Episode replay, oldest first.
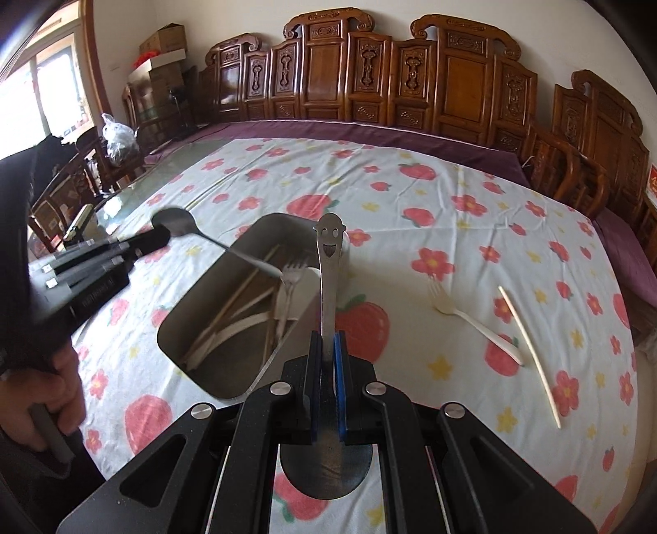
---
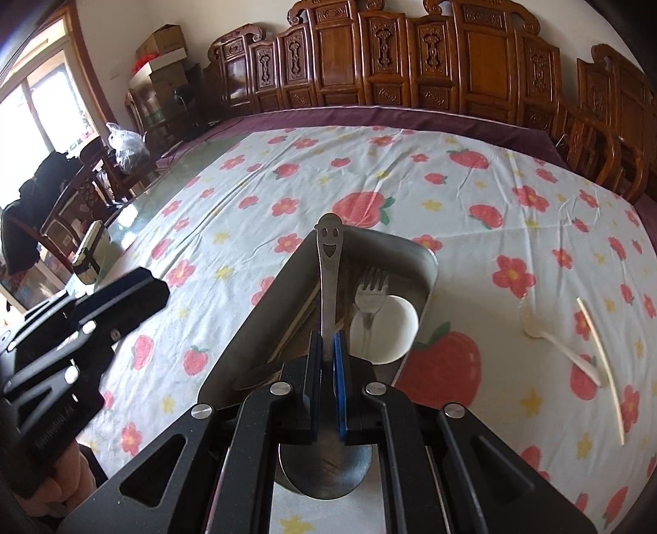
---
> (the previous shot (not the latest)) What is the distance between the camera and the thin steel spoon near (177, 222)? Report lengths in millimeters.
173 mm.
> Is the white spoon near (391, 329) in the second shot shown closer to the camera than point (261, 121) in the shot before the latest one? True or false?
True.
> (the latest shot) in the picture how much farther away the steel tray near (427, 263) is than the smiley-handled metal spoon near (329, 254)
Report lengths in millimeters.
51 mm.
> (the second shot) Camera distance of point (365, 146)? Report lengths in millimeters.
445 mm.
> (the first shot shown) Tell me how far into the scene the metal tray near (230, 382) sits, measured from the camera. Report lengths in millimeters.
219 mm.
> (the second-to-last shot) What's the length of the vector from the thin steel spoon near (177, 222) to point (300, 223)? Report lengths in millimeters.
151 mm.
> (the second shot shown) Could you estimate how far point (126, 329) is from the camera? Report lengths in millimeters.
87 mm.
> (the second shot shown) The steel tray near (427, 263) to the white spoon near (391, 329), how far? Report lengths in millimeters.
63 mm.
